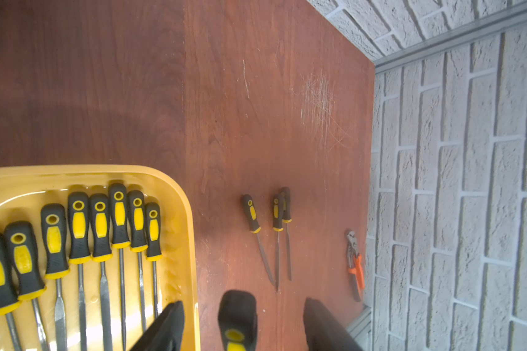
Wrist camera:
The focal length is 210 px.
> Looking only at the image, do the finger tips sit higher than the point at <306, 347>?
Yes.
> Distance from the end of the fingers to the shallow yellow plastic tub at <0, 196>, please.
Approx. 21.1 cm.
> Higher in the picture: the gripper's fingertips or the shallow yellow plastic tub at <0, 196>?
The shallow yellow plastic tub at <0, 196>.
